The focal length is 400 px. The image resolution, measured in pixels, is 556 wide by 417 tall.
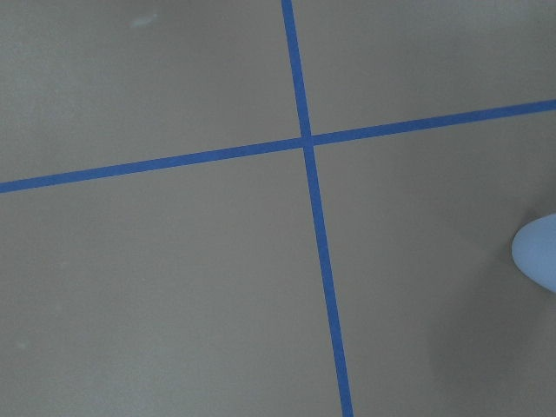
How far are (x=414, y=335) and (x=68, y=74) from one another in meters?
0.42

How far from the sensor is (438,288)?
0.39 m

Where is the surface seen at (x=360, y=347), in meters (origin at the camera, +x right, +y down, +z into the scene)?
(0.078, 0.131, 0.388)

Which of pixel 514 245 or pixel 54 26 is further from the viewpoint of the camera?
pixel 54 26

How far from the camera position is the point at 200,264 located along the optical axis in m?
0.39

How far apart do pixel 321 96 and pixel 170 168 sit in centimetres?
16.3

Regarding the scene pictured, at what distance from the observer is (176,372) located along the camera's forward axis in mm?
392

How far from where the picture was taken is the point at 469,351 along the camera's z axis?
385 millimetres

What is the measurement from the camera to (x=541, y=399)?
382 mm

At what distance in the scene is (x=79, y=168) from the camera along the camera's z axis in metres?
0.40

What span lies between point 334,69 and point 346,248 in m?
0.17

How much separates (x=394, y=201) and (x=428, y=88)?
4.51 inches

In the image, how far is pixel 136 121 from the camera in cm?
39.7

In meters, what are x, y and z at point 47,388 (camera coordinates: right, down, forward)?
(-0.227, 0.175, 0.396)

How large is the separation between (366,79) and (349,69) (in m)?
0.02

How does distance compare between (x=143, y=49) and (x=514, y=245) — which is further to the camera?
(x=143, y=49)

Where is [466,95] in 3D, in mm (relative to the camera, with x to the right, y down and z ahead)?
(181, -110, 388)

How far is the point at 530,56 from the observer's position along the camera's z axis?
1.268ft

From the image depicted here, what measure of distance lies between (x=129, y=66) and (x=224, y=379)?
320mm

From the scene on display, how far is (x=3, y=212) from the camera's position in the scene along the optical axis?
0.40 metres
